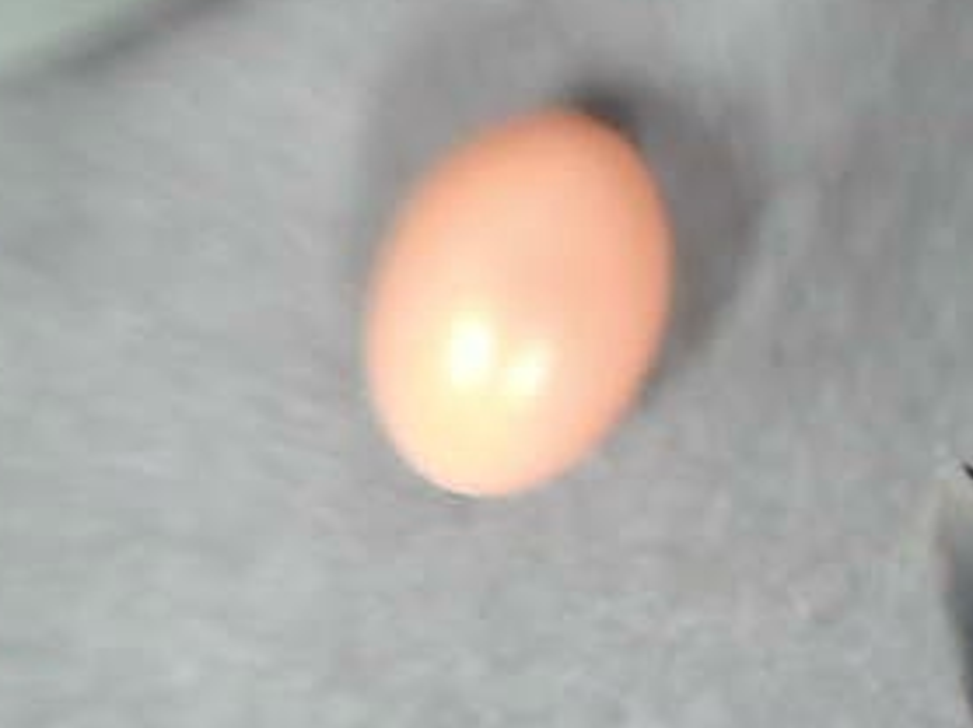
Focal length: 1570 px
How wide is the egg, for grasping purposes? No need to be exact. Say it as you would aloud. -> Forty-five millimetres.
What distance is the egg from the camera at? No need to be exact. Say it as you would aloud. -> Two hundred twenty-seven millimetres.
